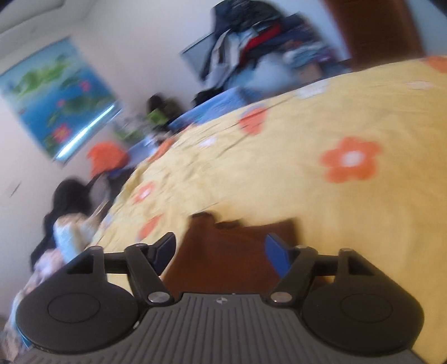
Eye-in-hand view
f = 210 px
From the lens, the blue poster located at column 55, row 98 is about 160.4 centimetres away.
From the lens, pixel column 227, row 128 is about 57.5 centimetres away.
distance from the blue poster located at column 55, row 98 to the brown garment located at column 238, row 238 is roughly 255.0 centimetres
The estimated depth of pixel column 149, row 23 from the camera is 182.4 centimetres.
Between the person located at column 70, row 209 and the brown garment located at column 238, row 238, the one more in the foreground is the brown garment.
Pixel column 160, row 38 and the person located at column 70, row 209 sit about 228.3 centimetres from each other.
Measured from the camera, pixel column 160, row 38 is 196.8 centimetres away.
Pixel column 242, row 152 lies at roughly 43.3 centimetres from the camera.
